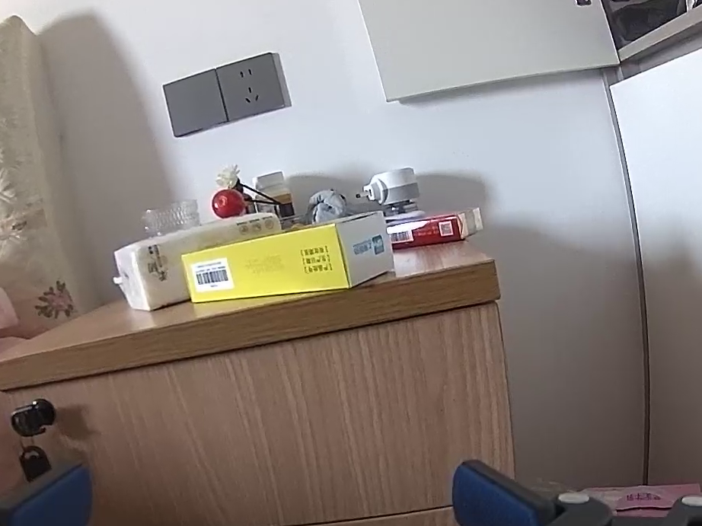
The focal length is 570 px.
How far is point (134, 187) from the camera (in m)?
0.846
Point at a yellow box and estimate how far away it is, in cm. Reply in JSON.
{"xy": [346, 252], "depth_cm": 33.6}
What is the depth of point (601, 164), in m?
0.694
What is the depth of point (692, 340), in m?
0.574
